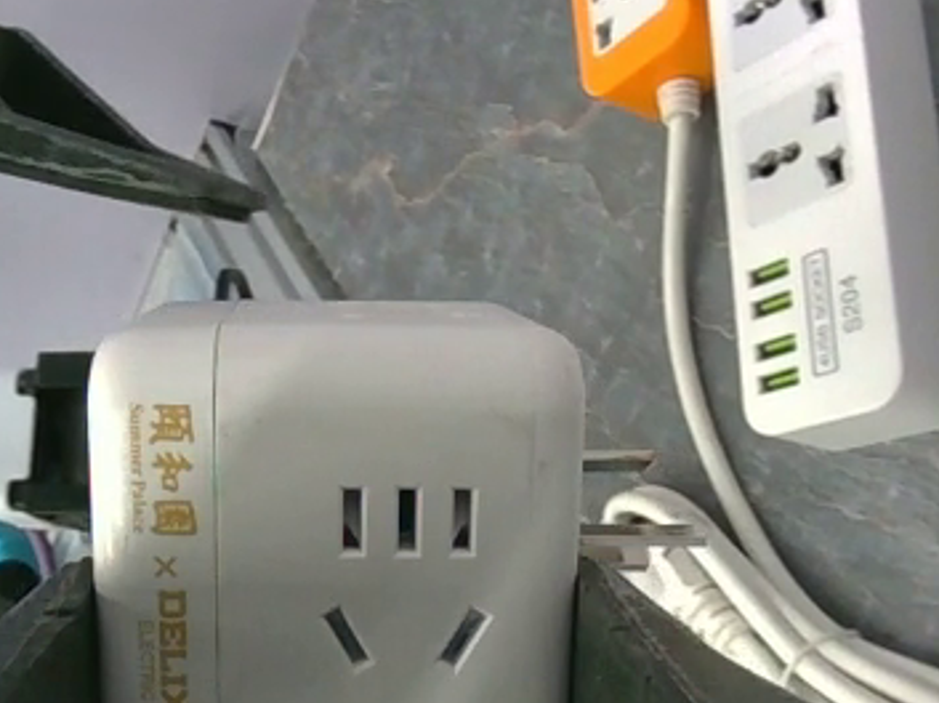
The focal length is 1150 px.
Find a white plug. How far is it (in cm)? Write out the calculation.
Position in the image: (339, 440)
Edge pixels: (94, 543), (578, 543)
Size in pixels = 578 - 94 = 484 px
Actual size ~ 5.6 cm
Depth = focal length * actual size / size in pixels = 1150 * 5.6 / 484 = 13.3 cm
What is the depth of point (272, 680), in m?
0.134
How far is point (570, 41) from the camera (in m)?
0.451
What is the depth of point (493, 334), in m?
0.132
